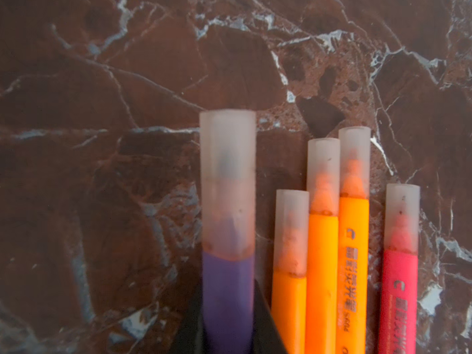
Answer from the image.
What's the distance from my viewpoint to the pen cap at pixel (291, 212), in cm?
10.2 cm
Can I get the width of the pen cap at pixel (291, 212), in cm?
1.5 cm
